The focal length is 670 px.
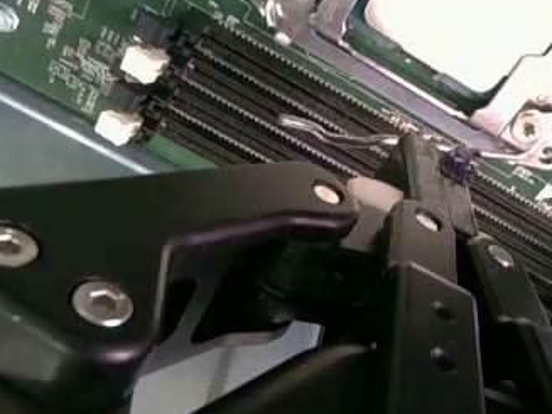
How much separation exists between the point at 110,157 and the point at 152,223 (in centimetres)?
11.6

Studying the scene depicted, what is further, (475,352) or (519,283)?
(519,283)

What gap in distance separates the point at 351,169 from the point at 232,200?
0.326ft

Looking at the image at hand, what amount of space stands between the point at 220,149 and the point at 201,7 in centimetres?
4.0

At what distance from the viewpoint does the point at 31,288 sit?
0.072 metres

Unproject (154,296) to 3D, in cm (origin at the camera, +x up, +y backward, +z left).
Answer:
(-1.0, -7.7, 1.3)

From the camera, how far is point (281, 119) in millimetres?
188

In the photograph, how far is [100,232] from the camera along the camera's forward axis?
0.083 metres

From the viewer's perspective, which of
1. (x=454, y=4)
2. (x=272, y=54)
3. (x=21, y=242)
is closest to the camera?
(x=21, y=242)

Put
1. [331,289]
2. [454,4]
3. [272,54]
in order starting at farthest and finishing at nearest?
[272,54], [454,4], [331,289]

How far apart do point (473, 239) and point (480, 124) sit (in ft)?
0.193

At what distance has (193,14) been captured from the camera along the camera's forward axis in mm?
178

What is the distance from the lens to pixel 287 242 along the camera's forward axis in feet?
0.340

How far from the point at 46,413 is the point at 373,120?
13.1 cm

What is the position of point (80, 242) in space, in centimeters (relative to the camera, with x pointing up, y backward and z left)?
(-0.4, -8.0, 2.2)

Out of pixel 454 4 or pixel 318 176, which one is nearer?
pixel 318 176

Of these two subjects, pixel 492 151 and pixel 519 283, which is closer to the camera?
pixel 519 283

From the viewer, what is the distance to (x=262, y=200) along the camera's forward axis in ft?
0.334

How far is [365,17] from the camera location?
0.163 meters

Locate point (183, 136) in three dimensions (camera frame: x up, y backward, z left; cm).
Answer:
(2.0, -19.5, 2.6)

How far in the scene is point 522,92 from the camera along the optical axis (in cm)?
16.5

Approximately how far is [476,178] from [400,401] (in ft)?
0.415

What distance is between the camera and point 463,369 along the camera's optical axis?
3.16 inches
